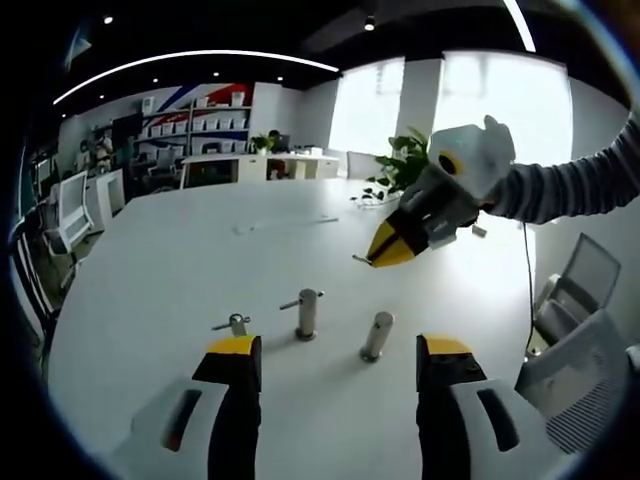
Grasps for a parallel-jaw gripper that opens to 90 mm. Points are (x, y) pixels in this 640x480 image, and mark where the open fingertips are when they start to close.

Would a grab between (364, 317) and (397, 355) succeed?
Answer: Yes

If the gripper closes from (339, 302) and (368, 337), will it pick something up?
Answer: No

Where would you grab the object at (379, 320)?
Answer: [[358, 322], [396, 351]]

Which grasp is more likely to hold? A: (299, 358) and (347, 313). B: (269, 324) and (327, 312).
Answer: B

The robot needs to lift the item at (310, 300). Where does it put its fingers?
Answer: [[283, 301], [320, 336]]

